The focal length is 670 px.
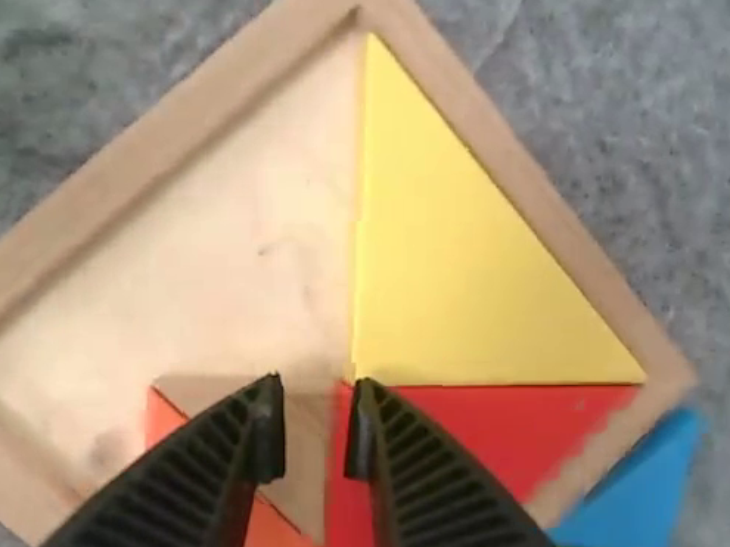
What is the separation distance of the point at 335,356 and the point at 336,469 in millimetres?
25

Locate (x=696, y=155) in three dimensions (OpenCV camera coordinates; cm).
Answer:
(8.1, -2.9, 17.1)

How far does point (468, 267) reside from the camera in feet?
0.502

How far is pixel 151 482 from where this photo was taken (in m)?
0.094

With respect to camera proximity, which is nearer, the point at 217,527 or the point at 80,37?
the point at 217,527

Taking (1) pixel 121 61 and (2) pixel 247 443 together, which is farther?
(1) pixel 121 61

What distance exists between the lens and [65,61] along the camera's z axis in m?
0.127

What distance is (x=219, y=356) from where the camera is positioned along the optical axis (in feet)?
0.460

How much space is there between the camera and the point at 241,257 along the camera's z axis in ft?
0.462

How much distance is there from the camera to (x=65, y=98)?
12.7 cm

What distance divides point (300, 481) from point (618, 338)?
0.083 m

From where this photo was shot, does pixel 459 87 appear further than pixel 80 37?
Yes

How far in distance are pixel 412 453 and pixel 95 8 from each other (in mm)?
102

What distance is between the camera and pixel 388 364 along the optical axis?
14.9 cm

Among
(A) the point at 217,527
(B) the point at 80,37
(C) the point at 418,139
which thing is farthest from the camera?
(C) the point at 418,139

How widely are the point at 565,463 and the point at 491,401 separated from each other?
0.080 ft

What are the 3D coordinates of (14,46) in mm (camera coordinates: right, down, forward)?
(-67, -43, 124)

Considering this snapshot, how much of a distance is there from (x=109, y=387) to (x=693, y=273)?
0.141m

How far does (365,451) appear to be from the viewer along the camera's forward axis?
11.9cm

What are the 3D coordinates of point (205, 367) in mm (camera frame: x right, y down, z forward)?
(-34, 20, 139)

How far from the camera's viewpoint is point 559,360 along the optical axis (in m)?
0.160

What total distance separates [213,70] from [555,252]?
3.43 inches

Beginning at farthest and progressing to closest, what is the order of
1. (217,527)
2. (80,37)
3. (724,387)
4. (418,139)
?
(724,387)
(418,139)
(80,37)
(217,527)
